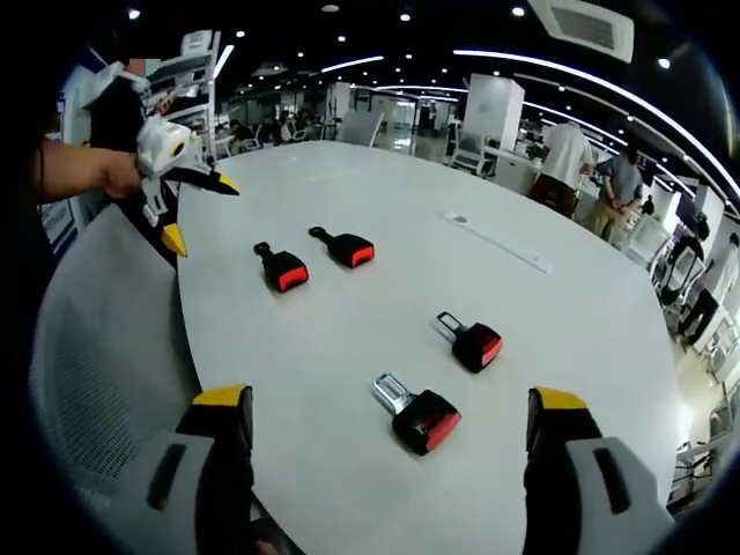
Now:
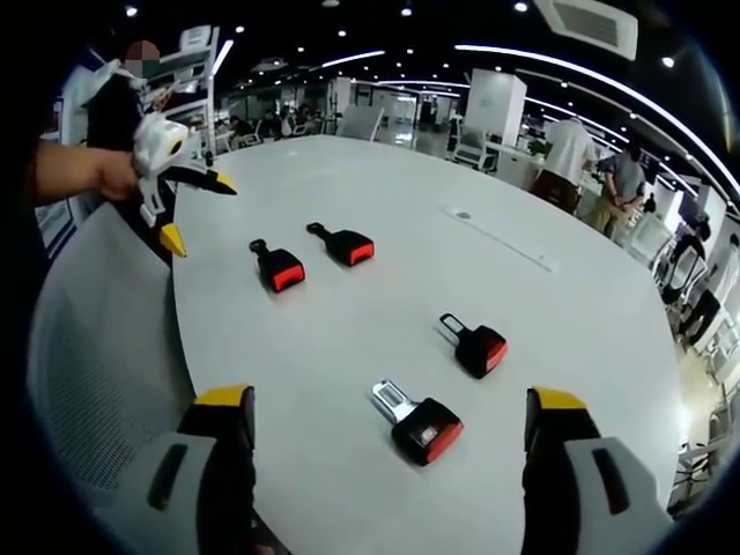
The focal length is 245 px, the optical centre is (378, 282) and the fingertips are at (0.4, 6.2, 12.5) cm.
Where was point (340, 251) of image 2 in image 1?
[342, 254]
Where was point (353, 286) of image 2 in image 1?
[354, 287]
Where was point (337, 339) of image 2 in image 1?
[338, 337]
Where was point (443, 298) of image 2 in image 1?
[441, 298]
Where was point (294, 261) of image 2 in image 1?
[298, 263]
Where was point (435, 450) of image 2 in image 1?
[434, 439]
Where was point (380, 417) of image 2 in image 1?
[381, 409]
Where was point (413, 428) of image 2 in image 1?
[412, 418]
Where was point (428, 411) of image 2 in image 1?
[426, 402]
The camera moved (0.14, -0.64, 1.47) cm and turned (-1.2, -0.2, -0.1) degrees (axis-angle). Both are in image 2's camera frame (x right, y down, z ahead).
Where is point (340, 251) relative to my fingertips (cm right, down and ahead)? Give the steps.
In image 1: (342, 254)
Lens distortion: small
Corrected for the turn = (342, 254) rotated by (1.2, 0.2, 0.1) degrees = (343, 249)
Shift in x = 343 - 340 = 3 px, too small to triangulate
Estimated depth ≈ 36.1 cm
Right of the camera ≈ -5.7 cm
Down from the camera ≈ -4.7 cm
From the fingertips = (right, down, depth) - fingertips = (-5.7, -4.7, 36.1) - (0.4, 6.2, 12.5) = (-6.1, -10.9, 23.6) cm
Between the fingers? no
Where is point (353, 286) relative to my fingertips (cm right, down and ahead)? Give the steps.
In image 1: (354, 287)
Lens distortion: small
Corrected for the turn = (354, 287) rotated by (1.2, 0.2, 0.1) degrees = (355, 282)
Shift in y = 282 - 286 = -4 px, too small to triangulate
Estimated depth ≈ 33.3 cm
Right of the camera ≈ -3.5 cm
Down from the camera ≈ 0.4 cm
From the fingertips = (right, down, depth) - fingertips = (-3.5, 0.4, 33.3) - (0.4, 6.2, 12.5) = (-3.9, -5.8, 20.8) cm
Between the fingers? no
